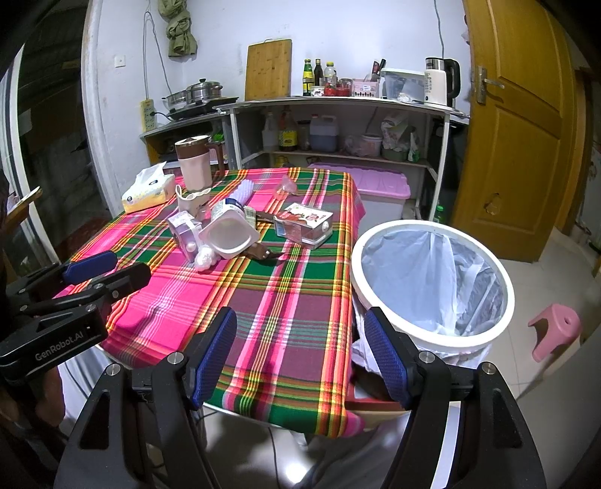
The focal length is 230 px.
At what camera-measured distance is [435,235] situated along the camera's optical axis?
1.137 feet

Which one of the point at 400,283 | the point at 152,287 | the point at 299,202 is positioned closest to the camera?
the point at 152,287

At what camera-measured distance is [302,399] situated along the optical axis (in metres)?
0.159

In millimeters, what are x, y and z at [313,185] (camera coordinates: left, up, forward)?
(-32, 153, 508)

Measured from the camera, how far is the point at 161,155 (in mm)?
1294

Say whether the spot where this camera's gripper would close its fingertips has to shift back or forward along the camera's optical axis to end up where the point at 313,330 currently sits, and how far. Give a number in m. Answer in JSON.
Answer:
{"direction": "forward", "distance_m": 0.085}

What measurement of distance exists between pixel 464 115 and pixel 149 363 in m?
1.141

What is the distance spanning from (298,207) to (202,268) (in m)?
0.169

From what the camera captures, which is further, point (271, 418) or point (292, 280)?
point (292, 280)

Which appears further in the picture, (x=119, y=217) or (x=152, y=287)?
(x=119, y=217)

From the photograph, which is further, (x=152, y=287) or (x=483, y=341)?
(x=152, y=287)

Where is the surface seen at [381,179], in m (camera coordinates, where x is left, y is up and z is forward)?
(-0.402, 0.359, 1.042)

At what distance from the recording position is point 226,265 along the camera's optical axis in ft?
0.984

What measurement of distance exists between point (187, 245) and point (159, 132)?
1315mm

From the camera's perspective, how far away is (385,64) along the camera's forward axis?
3.034 ft

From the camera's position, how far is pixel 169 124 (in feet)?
3.502

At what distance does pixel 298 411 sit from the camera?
15.1 centimetres

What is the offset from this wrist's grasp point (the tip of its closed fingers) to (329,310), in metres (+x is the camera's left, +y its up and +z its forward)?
(-0.031, -0.022, 0.104)

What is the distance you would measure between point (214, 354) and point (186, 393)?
0.95 inches

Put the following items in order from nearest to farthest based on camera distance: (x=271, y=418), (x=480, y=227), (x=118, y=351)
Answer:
(x=271, y=418)
(x=118, y=351)
(x=480, y=227)

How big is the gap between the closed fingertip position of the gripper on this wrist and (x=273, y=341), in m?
0.094

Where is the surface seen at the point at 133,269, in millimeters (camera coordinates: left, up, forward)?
(116, -11, 131)

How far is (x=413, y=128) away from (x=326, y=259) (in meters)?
1.163

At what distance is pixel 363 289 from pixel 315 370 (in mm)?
104

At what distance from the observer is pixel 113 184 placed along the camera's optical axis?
1065 mm

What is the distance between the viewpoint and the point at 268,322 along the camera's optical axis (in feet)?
0.739

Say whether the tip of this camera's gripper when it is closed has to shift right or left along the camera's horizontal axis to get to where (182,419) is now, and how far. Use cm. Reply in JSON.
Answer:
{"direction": "left", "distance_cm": 3.5}
